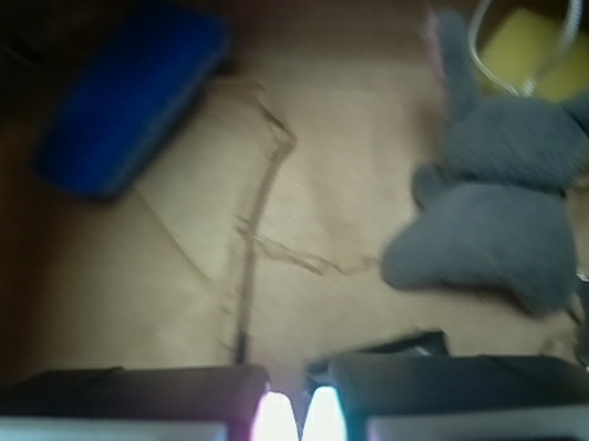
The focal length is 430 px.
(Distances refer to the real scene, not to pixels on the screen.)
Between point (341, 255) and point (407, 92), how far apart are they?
6.2cm

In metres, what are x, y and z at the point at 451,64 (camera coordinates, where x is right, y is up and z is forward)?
(0.040, 0.039, 0.108)

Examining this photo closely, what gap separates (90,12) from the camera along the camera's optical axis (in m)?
0.134

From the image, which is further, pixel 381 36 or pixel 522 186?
pixel 381 36

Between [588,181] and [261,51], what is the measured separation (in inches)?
4.57

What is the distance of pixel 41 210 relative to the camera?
0.483ft

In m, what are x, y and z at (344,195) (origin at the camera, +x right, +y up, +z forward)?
(0.017, 0.009, 0.147)

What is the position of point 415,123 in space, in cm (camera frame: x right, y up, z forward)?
(4.2, 3.4, 15.0)

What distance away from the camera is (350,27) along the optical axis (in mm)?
147

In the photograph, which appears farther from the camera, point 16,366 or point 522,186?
point 16,366

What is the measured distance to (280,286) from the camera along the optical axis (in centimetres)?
14.3

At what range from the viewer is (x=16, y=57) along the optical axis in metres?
0.142

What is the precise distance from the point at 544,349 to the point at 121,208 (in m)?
0.153

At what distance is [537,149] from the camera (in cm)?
10.6

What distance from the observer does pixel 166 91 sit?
0.131 meters

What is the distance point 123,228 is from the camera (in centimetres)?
14.6

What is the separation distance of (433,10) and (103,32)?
11.0 cm

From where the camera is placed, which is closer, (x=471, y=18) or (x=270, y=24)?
(x=471, y=18)

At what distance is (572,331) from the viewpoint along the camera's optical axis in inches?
5.38

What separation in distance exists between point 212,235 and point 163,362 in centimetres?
4.6

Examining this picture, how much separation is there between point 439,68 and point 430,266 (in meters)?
0.053
